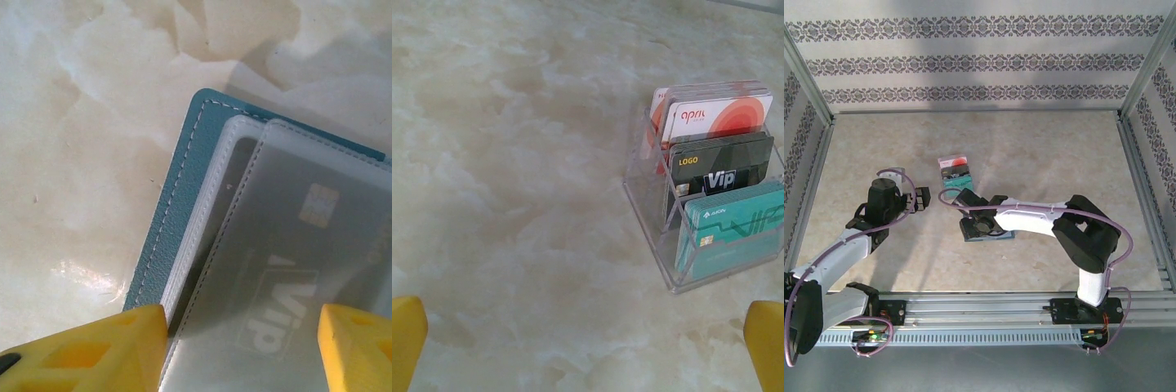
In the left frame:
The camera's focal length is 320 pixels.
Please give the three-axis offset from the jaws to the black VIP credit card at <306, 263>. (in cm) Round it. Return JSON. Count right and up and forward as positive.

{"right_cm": 2, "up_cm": 2, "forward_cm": 0}

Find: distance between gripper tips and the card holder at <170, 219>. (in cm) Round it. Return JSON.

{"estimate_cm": 4}

